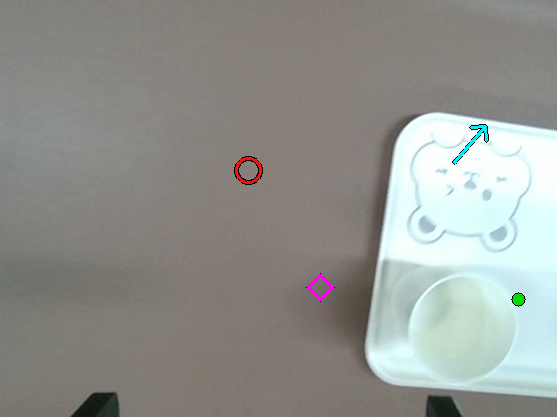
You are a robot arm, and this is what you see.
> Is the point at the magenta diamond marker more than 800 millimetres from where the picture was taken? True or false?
False.
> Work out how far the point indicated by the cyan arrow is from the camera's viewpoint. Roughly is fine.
About 410 millimetres.
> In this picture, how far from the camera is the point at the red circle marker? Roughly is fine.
About 409 millimetres.
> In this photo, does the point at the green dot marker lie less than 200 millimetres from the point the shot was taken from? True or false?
False.
